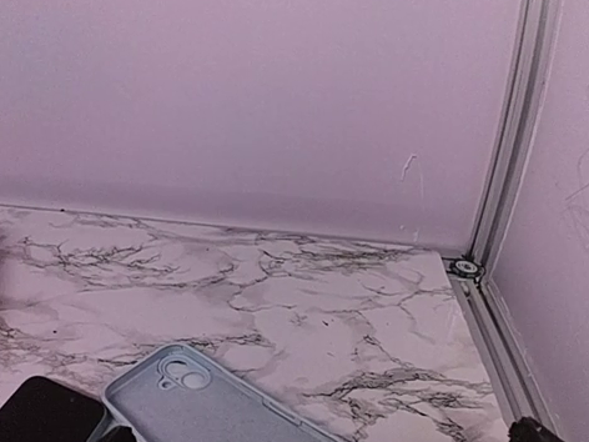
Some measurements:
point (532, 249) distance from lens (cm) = 39.5
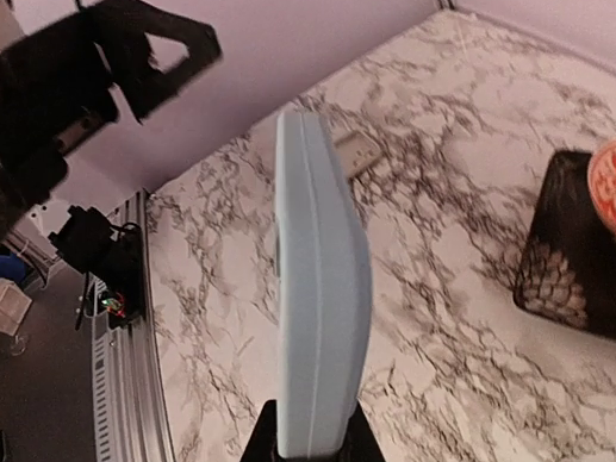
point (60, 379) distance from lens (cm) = 54.2
